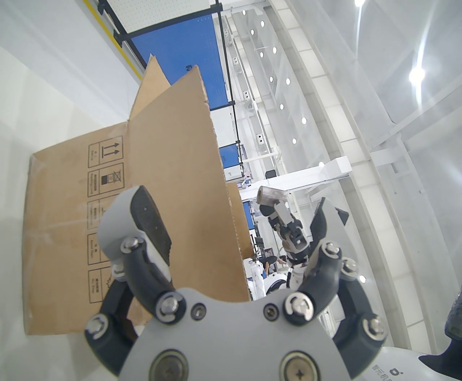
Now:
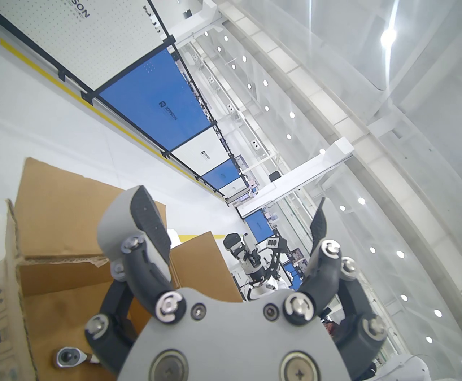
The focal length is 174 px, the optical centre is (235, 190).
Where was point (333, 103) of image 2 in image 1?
[346, 120]
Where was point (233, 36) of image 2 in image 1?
[270, 24]
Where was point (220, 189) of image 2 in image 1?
hidden
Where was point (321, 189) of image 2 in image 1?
[309, 199]
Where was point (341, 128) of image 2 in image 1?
[346, 147]
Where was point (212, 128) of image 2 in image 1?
[228, 108]
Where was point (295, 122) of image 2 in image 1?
[305, 129]
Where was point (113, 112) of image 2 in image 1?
[137, 61]
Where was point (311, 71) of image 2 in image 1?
[335, 84]
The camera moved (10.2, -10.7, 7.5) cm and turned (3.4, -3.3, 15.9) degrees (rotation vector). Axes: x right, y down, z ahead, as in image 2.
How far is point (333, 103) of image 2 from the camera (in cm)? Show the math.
In image 1: (346, 120)
Lens distortion: small
Corrected for the turn = (346, 120) rotated by (-3.4, 3.3, -15.9) degrees = (335, 100)
Disparity in y = 100 - 103 = -3 px, too small to triangulate
Depth ≈ 610.3 cm
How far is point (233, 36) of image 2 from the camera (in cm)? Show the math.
In image 1: (270, 24)
Lens distortion: too large to triangulate
Depth ≈ 845.3 cm
